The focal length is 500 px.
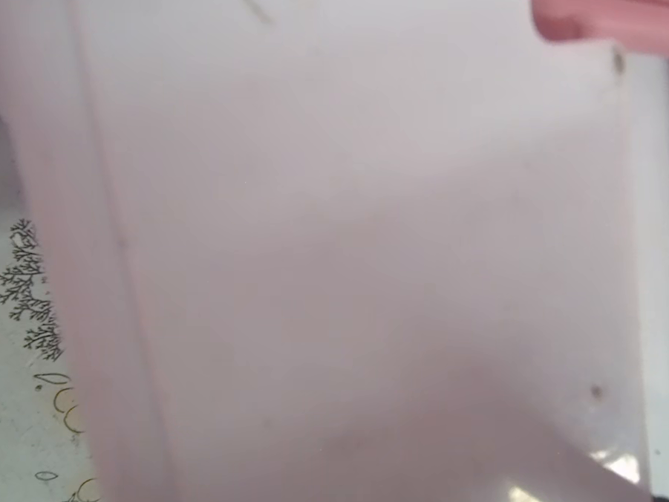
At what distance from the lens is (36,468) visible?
0.584 ft

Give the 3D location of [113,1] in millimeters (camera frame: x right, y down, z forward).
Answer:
(-21, -23, 52)

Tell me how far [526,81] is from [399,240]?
0.080 feet

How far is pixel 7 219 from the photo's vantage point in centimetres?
16.8

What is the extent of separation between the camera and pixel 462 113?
5.8 centimetres

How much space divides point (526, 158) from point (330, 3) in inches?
1.16

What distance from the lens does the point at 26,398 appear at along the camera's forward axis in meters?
0.175

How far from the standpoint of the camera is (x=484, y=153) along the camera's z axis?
6.0 cm

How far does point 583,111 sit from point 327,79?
0.033 meters

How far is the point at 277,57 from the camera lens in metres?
0.054

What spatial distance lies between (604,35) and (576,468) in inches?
2.36

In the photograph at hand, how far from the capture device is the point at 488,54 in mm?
57

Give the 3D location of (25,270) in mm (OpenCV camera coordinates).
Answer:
(-94, 5, 170)

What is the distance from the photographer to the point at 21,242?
16.9 cm

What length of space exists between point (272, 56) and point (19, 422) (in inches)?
6.57

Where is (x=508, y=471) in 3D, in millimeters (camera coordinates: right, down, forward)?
(26, 30, 70)

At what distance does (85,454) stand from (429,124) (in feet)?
0.562

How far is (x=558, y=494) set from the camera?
0.072 metres
